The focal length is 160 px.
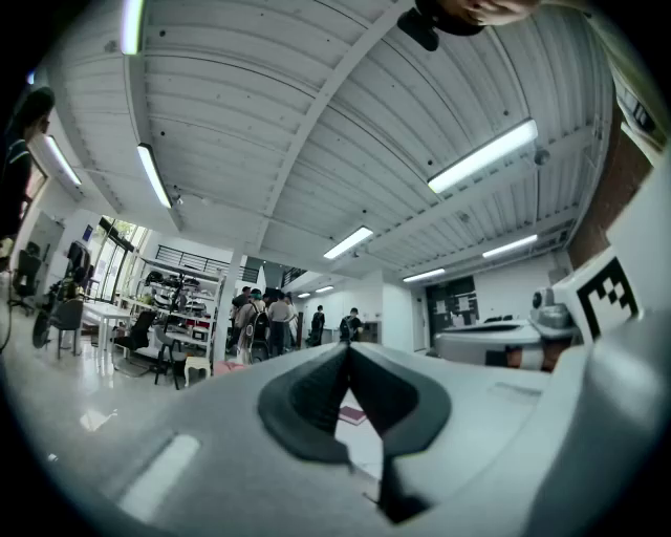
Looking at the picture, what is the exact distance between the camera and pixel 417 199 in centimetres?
198.2

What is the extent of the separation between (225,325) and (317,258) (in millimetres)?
2572

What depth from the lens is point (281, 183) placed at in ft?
5.430

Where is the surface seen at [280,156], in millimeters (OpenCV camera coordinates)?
(-659, -1179, 1451)

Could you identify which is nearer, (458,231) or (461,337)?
(461,337)

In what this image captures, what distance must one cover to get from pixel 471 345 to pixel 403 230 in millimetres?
2676

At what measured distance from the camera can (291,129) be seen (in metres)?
1.172

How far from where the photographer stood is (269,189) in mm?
1884

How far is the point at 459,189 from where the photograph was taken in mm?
1686

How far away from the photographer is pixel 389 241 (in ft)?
9.120

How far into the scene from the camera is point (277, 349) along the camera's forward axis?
313.2cm

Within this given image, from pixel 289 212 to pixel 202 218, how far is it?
180.8 centimetres

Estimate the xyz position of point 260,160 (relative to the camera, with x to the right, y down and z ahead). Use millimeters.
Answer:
(-910, -1179, 1475)

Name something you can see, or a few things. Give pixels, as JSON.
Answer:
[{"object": "red book", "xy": [352, 415]}]

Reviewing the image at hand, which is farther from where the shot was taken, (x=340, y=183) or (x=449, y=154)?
(x=340, y=183)

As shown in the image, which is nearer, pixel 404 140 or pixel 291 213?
pixel 404 140

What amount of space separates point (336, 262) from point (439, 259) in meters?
2.663

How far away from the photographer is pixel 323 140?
1.292m
